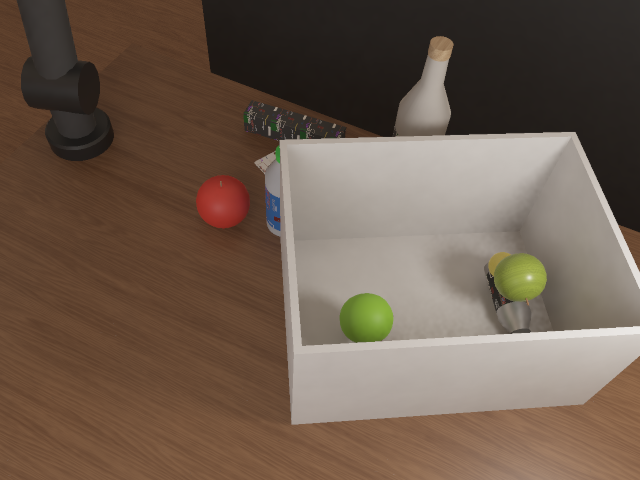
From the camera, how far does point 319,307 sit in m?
0.887

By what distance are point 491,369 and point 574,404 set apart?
0.705 feet

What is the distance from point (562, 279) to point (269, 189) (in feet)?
1.434

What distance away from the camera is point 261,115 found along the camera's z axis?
41.51 inches

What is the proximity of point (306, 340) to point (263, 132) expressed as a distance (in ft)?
1.345

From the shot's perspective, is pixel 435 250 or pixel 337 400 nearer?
pixel 337 400

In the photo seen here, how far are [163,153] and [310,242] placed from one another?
31.6 centimetres

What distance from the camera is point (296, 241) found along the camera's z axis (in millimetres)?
953

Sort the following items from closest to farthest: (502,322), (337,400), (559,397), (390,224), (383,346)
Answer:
(383,346) < (337,400) < (559,397) < (502,322) < (390,224)

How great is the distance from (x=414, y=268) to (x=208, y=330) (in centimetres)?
32.6

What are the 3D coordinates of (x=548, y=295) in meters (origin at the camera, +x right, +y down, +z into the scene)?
(0.340, 0.082, 0.895)

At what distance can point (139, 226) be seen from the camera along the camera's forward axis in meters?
0.958

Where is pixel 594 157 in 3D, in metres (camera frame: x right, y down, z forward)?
(0.572, -0.172, 1.253)

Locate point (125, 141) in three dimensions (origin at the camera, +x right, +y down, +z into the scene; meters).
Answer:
(-0.343, -0.174, 1.062)

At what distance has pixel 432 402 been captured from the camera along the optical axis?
76.5cm

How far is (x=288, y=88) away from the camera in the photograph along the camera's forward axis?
1.500 metres

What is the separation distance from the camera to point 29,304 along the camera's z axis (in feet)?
2.854

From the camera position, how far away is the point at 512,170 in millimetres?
857

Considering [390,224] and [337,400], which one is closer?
[337,400]

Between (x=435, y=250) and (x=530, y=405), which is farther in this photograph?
(x=435, y=250)

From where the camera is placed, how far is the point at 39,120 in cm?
194.4

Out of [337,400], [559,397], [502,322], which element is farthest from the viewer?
[502,322]

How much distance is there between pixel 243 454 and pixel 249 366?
11.9cm
